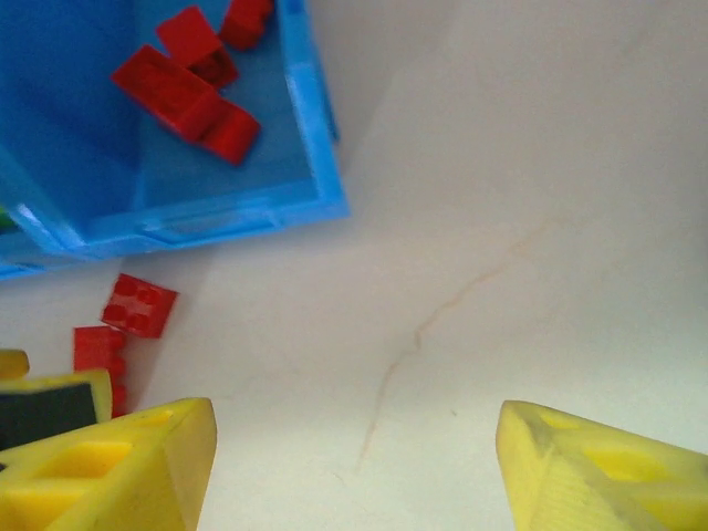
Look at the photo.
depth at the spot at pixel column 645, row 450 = 2.8 in
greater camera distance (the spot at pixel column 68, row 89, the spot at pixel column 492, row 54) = The spot at pixel column 492, row 54
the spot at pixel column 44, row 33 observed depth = 8.9 in
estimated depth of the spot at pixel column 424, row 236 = 10.5 in
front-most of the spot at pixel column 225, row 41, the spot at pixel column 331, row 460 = The spot at pixel column 331, row 460
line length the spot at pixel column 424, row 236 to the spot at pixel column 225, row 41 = 7.5 in
